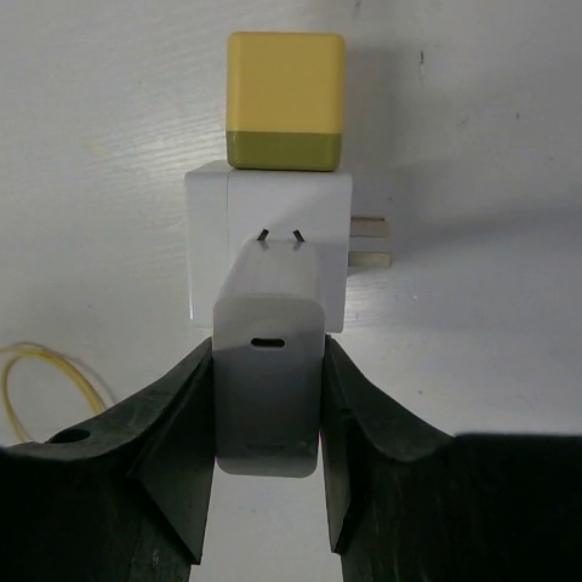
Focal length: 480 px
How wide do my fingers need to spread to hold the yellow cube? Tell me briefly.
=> Just about 1.5 inches.
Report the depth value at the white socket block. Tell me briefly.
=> Close to 6.7 inches.
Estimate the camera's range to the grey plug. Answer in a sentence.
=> That's 5.0 inches.
